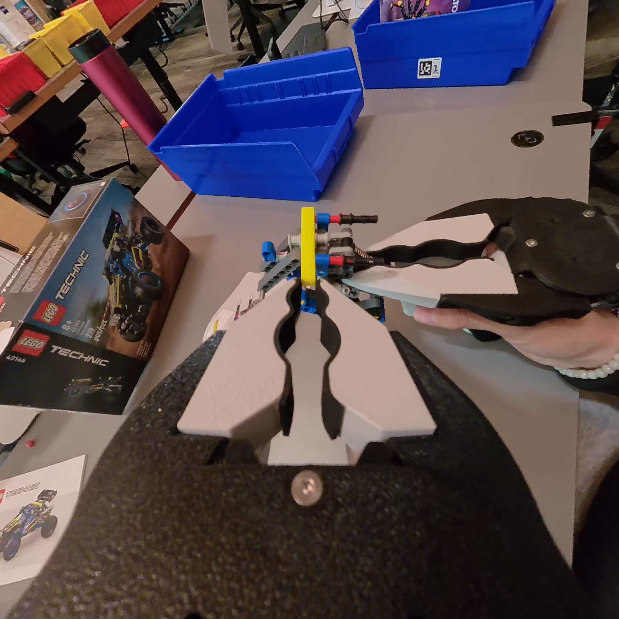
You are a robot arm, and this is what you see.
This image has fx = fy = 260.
**Question:** Which is further into the scene, point (79, 394) or point (265, 79)? Format: JSON
**Answer:** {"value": "point (265, 79)"}

**Question:** nearer the camera? point (496, 124) or point (233, 117)
Format: JSON
**Answer:** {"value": "point (496, 124)"}

**Question:** If I'm looking through this camera, how far away is point (603, 291) (centimeters)? Roughly is fine. Format: JSON
**Answer:** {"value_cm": 14}

**Question:** Between point (233, 117) and point (79, 394), what's the distance (centimeters)? Roughly is fine. Format: JSON
**Answer:** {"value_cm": 57}

**Question:** Tell me the distance between the camera and point (506, 451). Report lengths in centimeters. Roughly is fine. Format: JSON
**Answer:** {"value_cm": 6}

**Question:** I'd like the distance from the camera to point (170, 284). Report lengths in centimeters. Roughly is fine. Format: JSON
**Answer:** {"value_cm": 39}

